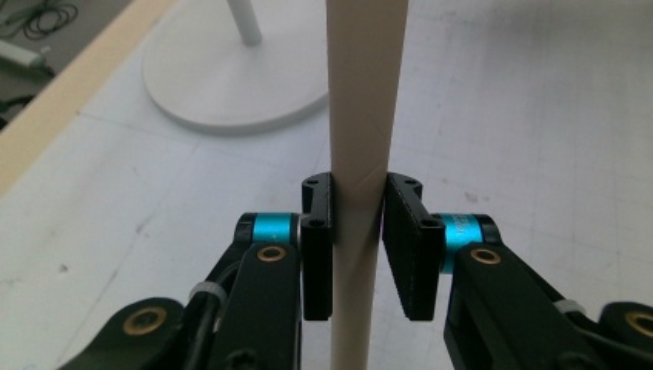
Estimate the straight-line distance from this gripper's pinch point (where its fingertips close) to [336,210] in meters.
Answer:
0.010

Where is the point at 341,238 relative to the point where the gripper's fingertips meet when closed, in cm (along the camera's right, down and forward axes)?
(-0.5, 1.0, -0.3)

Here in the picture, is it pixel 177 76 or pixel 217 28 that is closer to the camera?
pixel 177 76

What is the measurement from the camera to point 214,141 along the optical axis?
0.890ft

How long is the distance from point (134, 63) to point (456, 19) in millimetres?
318

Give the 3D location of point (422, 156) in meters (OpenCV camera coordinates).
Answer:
(0.071, -0.021, 0.247)

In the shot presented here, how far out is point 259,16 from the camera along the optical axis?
33.0 cm

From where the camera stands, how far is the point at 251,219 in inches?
3.28

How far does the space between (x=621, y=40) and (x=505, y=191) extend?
19.4cm

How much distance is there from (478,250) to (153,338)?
0.208 feet

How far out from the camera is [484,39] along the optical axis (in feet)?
0.992

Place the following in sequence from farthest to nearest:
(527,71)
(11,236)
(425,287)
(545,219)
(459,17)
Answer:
(459,17) → (527,71) → (11,236) → (545,219) → (425,287)

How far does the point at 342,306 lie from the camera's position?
0.132 metres

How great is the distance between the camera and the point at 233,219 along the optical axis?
0.771ft

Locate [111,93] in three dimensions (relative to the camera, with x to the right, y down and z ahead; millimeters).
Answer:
(-202, -86, 311)

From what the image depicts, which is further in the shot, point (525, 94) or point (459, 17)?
point (459, 17)

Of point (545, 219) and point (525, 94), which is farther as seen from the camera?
point (525, 94)

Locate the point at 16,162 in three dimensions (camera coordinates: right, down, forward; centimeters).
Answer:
(-26.1, -1.9, 27.9)

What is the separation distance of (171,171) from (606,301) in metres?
0.299

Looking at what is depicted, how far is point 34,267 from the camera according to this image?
0.230 m

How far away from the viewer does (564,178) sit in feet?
0.751

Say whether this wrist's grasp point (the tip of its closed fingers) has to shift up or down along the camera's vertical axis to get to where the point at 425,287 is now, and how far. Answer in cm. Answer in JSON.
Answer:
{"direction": "down", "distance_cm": 1.8}

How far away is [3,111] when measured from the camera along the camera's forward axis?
1.058 metres

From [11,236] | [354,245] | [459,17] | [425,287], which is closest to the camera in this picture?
[425,287]

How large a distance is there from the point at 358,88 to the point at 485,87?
0.778 ft

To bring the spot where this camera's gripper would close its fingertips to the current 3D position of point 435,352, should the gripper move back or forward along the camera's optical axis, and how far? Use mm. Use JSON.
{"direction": "forward", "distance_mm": 71}

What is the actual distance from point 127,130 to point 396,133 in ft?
0.748
